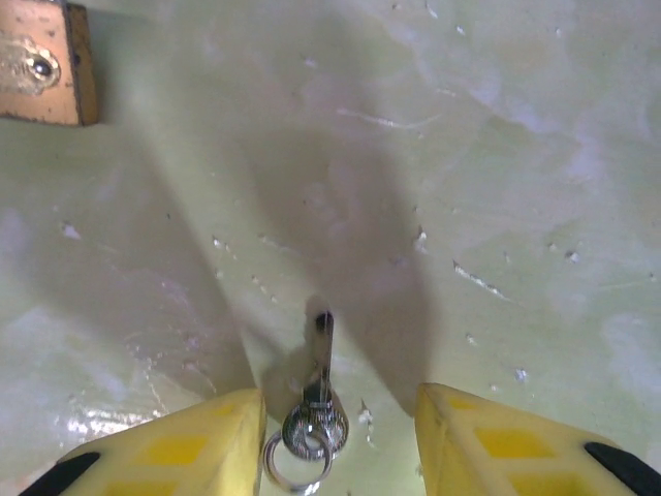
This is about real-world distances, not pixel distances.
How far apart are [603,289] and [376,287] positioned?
5.6cm

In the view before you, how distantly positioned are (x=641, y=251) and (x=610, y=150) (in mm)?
26

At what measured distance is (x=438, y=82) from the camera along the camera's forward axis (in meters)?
0.102

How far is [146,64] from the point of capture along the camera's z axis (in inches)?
4.05

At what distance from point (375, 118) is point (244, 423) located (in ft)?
0.248

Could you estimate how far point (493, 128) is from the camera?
10.0 centimetres

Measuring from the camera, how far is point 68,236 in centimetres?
10.0

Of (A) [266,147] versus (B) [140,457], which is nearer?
(B) [140,457]

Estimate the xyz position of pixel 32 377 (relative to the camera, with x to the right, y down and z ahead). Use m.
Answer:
(-0.074, 0.032, 0.097)

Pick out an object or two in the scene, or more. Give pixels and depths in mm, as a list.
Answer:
- thin grey key (322, 357): 97 mm

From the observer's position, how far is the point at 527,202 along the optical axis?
0.099m

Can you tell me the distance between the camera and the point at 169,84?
0.102 metres

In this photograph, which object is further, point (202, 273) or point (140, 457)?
point (202, 273)

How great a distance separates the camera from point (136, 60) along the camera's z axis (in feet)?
0.338

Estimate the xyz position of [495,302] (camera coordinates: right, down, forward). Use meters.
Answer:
(0.039, 0.013, 0.097)

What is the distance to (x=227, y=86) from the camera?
4.02 inches

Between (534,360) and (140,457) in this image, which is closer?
(140,457)

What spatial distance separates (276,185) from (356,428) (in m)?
0.062
